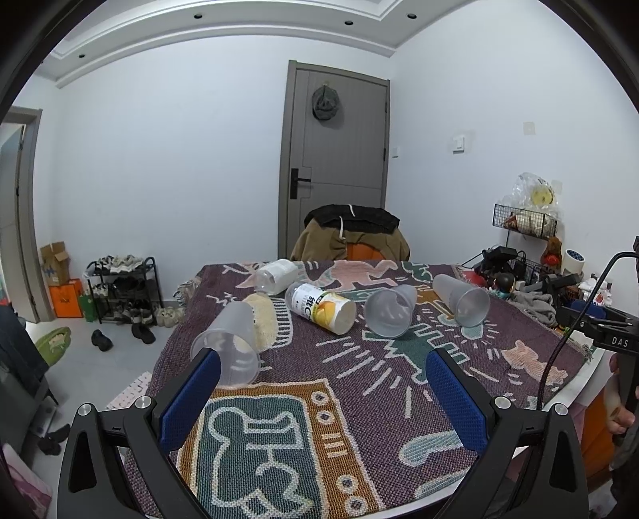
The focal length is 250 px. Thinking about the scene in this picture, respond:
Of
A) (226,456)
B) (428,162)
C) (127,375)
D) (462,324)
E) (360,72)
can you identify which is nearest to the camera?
(226,456)

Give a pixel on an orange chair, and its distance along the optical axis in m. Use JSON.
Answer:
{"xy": [365, 253], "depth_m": 1.300}

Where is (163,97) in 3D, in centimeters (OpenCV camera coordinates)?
(-121.0, -138.0, 120.6)

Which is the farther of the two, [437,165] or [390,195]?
[390,195]

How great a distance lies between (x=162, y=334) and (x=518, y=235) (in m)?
2.23

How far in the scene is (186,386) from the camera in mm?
77

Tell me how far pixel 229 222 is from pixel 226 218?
0.04 metres

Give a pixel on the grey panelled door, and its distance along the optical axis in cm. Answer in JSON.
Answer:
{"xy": [340, 160], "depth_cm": 179.1}

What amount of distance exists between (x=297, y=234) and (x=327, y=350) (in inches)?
63.70

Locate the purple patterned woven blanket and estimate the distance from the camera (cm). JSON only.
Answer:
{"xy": [383, 399], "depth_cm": 27.7}

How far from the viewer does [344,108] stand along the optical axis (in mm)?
1629

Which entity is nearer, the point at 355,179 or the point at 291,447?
the point at 291,447

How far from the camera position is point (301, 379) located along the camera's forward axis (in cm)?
31.1

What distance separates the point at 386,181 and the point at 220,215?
1382mm

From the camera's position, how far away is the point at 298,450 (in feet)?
0.67

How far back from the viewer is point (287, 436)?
219 millimetres

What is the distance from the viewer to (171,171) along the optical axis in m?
1.47

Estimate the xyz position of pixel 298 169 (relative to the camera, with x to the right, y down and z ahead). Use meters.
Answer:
(-0.177, -0.819, 1.730)

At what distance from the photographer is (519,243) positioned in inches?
31.97

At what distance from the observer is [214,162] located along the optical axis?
1545 mm
